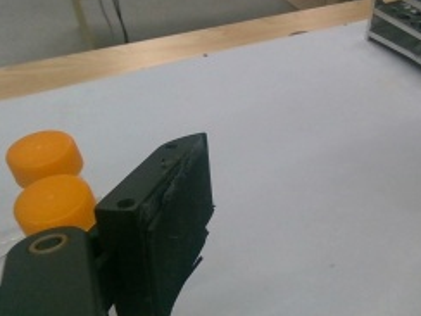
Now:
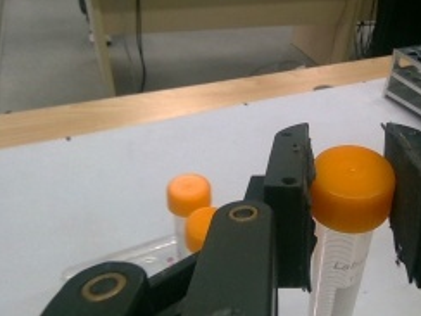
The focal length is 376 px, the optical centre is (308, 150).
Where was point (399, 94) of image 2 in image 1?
[384, 35]
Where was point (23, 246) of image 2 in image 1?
out of view
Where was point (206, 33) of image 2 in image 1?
out of view
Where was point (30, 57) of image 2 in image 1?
[9, 29]
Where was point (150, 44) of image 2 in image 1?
[133, 7]
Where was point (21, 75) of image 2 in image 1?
[1, 48]
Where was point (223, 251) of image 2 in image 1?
on the gripper
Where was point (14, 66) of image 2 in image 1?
out of view
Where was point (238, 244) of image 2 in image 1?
on the gripper
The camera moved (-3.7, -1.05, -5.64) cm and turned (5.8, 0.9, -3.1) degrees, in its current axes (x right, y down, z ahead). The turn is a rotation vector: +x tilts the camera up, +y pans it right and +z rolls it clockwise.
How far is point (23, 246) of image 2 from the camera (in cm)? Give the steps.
In image 1: out of view, so can't triangulate
Depth by eye ≈ 27.7 cm
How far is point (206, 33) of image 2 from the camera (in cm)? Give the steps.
In image 1: out of view, so can't triangulate
Depth by eye ≈ 237.1 cm
